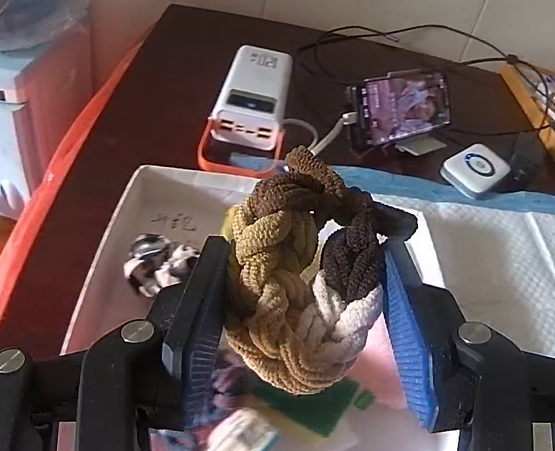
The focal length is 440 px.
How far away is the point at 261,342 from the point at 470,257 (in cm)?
35.4

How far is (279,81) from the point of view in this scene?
1.554ft

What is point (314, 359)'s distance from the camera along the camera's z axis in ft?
0.363

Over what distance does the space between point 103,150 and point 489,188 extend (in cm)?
42.1

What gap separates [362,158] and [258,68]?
0.160 meters

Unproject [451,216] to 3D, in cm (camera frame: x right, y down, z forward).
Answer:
(18.2, -0.5, 43.9)

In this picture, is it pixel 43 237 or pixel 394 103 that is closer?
pixel 43 237

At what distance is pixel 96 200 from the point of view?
1.218 ft

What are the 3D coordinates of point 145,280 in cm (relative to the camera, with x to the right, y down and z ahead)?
(-8.8, 3.9, 28.6)

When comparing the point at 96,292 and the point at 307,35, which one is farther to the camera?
the point at 307,35

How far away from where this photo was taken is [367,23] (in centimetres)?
71.8

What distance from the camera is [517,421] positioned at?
55 millimetres

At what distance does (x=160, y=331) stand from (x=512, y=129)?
0.655m

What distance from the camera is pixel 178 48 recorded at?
0.565 meters

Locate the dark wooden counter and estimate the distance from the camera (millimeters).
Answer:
[166,80], 509 millimeters

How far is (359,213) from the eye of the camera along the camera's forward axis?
0.123 m

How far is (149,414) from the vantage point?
70 mm
